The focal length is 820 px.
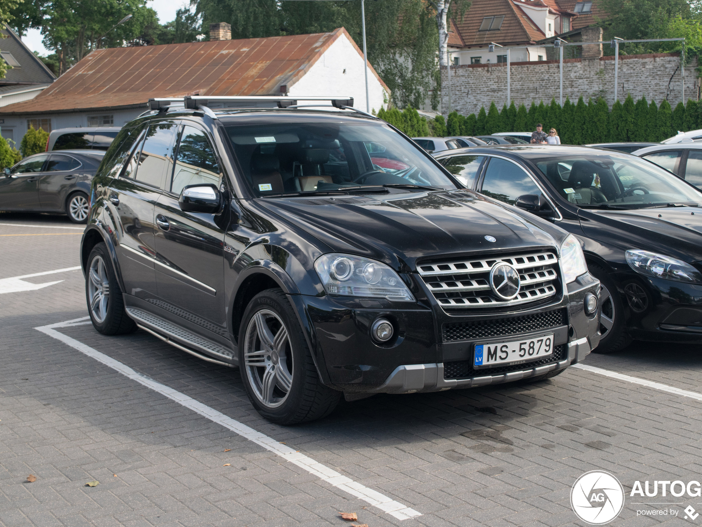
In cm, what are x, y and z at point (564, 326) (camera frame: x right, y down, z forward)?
(127, 37, 487)

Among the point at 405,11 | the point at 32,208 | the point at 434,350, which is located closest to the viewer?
the point at 434,350

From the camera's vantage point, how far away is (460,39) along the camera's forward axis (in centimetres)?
6709

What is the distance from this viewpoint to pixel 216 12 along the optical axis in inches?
2006

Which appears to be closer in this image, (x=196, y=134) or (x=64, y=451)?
(x=64, y=451)

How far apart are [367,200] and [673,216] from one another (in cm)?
298

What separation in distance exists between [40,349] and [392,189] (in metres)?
3.55

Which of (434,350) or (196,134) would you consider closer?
(434,350)

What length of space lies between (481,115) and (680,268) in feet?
120

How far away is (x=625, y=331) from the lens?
21.2ft

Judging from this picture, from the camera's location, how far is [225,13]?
50.7 m

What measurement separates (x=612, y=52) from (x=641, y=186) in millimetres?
62201

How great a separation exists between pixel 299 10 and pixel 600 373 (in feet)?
157

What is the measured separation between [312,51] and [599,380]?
101 feet

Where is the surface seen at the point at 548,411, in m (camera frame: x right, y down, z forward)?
(1.26, 0.94, 5.22)

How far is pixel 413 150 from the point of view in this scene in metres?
6.38

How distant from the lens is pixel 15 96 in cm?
4569

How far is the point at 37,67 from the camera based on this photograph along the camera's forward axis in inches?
2168

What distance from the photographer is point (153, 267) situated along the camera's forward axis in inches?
248

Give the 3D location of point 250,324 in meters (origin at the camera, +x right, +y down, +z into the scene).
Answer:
(-0.61, 0.37, 4.99)

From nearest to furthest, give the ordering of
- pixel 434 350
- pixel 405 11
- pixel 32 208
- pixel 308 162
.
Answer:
pixel 434 350
pixel 308 162
pixel 32 208
pixel 405 11

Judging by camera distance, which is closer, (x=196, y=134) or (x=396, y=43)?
(x=196, y=134)

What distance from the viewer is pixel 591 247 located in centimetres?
665
